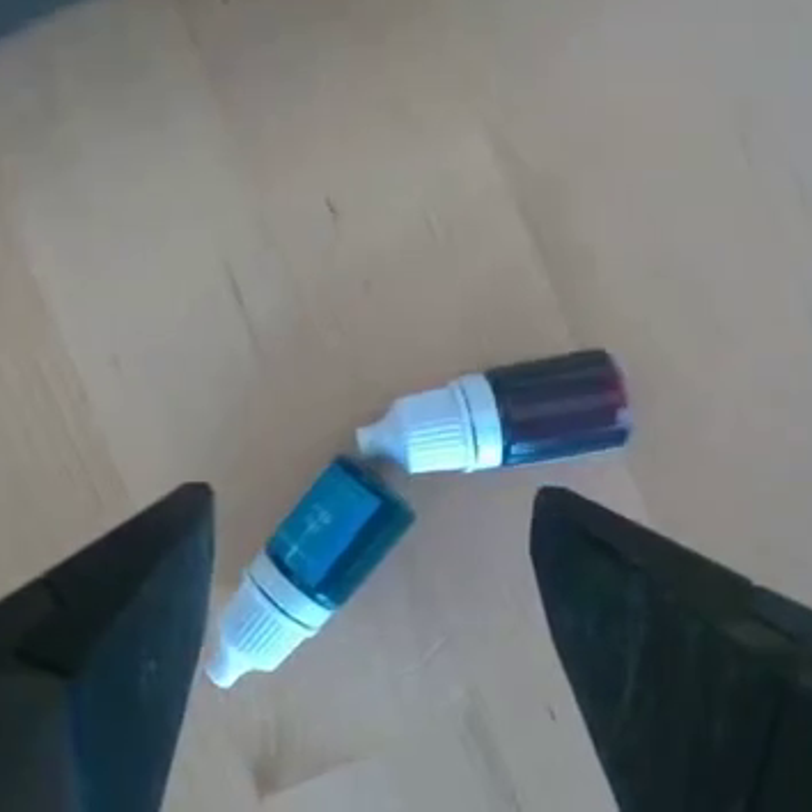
If this camera image were flipped horizontally twice, which side of the white cap at (x=274, y=615) would the red-capped food coloring bottle at (x=533, y=411) be on: right or left?
right

When a scanner sweeps this picture from top to bottom, does it reach the red-capped food coloring bottle at (x=533, y=411) later than the white cap at (x=274, y=615)?
no

Shifting my gaze from the white cap at (x=274, y=615) to the red-capped food coloring bottle at (x=533, y=411) in this shot, do my eyes move left or right?
right

If you read the image row by row starting at the bottom edge, which of the white cap at (x=274, y=615) or the red-capped food coloring bottle at (x=533, y=411) comes up first?
the white cap

